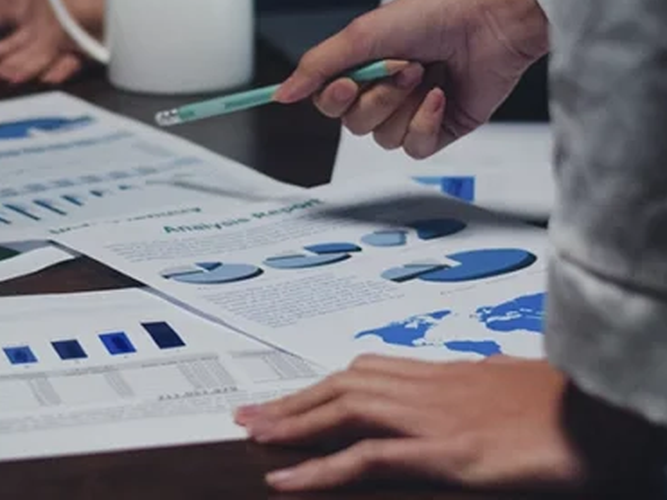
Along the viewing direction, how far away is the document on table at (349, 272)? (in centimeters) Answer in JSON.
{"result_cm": 107}
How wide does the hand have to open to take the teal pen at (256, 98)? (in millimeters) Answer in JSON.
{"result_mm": 8}
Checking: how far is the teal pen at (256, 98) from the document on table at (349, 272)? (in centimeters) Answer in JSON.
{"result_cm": 15}
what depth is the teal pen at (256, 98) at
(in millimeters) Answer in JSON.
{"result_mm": 1207}
